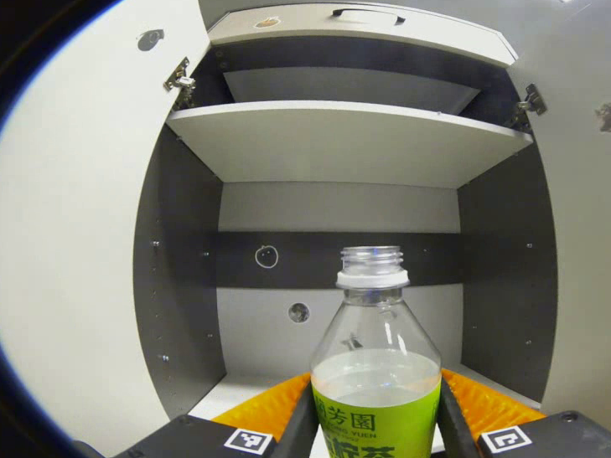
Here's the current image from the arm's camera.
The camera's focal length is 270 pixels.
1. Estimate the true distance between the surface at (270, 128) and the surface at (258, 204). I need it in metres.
0.218
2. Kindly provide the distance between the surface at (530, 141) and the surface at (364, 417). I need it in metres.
0.417
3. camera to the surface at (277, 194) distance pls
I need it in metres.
0.528
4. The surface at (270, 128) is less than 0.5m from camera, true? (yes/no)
yes
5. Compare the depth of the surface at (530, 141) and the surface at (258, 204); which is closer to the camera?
surface at (530, 141)
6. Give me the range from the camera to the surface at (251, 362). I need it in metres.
0.463
